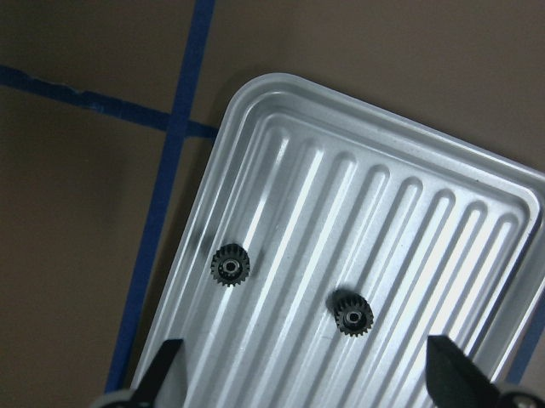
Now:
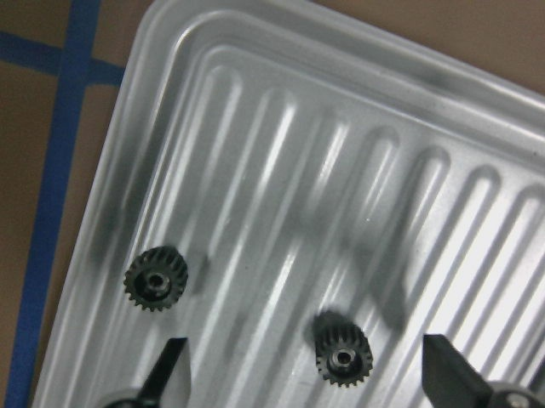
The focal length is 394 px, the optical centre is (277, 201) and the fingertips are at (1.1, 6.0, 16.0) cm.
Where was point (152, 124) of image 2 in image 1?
[229, 163]
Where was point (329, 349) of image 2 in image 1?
[344, 311]
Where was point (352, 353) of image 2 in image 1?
[360, 313]
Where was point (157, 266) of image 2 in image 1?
[233, 256]
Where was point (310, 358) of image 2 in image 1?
[330, 319]
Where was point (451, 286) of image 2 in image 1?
[424, 268]
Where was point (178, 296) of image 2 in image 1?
[245, 276]
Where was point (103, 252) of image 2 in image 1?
[195, 247]
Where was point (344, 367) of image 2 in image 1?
[354, 323]
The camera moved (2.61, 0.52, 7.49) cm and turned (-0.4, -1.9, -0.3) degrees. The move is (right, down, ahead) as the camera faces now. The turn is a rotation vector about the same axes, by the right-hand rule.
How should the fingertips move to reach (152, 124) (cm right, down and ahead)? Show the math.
Same point in image 1: (229, 163)
Lens distortion: small
With the camera's turn undone = (229, 163) rotated by (0.4, 1.9, 0.3) degrees = (242, 160)
Shift in x = 242 - 152 = 90 px
Pixels from centre = 242 - 277 = -35 px
Depth = (focal length · move right - pixels from centre · move ahead) / shift = (394 · 2.61 - (-35) · 7.49) / 90 = (1028.34 - (-262.15)) / 90 = 1290.49 / 90 = 14.3 cm
Right of the camera = (x - centre x) · depth / focal length = (152 - 277) · 14.3 / 394 = -4.5 cm
Down from the camera = (y - centre y) · depth / focal length = (124 - 201) · 14.3 / 394 = -2.8 cm
From the fingertips = (right, down, depth) - fingertips = (-4.5, -2.8, 14.3) - (1.1, 6.0, 16.0) = (-5.6, -8.8, -1.7) cm
Between the fingers? no
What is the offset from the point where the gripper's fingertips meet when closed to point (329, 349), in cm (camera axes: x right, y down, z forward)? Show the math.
Same point in image 1: (344, 311)
Lens distortion: small
With the camera's turn undone = (344, 311) rotated by (0.4, 1.9, 0.3) degrees = (357, 309)
Shift in y = 309 - 349 = -40 px
Pixels from centre = 309 - 201 = 108 px
Depth = (focal length · move down - pixels from centre · move ahead) / shift = (394 · 0.52 - 108 · 7.49) / (-40) = (204.88 - 808.92) / (-40) = -604.04 / (-40) = 15.1 cm
Right of the camera = (x - centre x) · depth / focal length = (329 - 277) · 15.1 / 394 = 2.0 cm
Down from the camera = (y - centre y) · depth / focal length = (349 - 201) · 15.1 / 394 = 5.7 cm
From the fingertips = (right, down, depth) - fingertips = (2.0, 5.7, 15.1) - (1.1, 6.0, 16.0) = (0.9, -0.3, -0.9) cm
Between the fingers? yes
